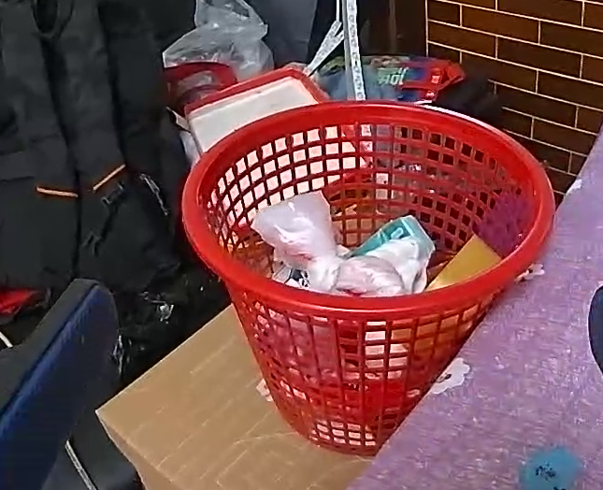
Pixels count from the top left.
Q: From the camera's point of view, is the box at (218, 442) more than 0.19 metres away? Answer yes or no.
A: Yes
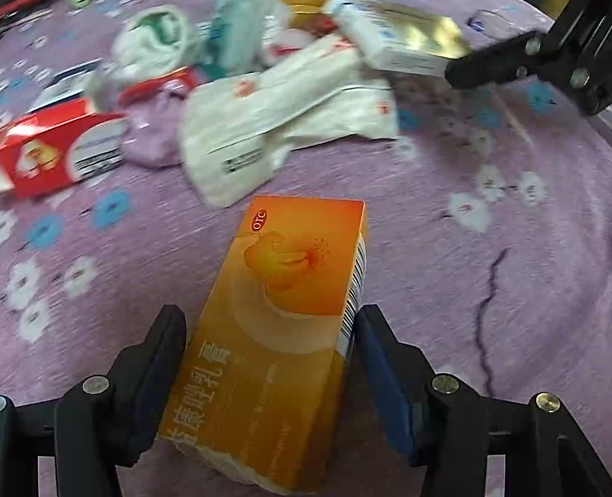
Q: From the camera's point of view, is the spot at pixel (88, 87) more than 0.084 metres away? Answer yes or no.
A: Yes
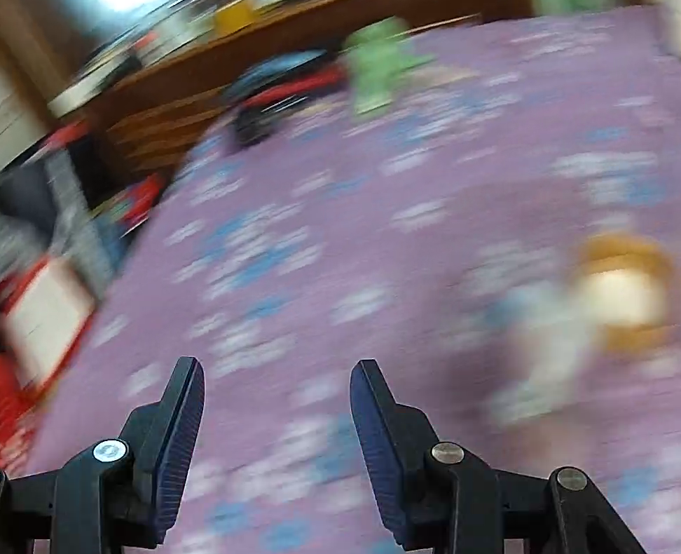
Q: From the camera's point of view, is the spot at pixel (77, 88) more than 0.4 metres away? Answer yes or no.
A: Yes
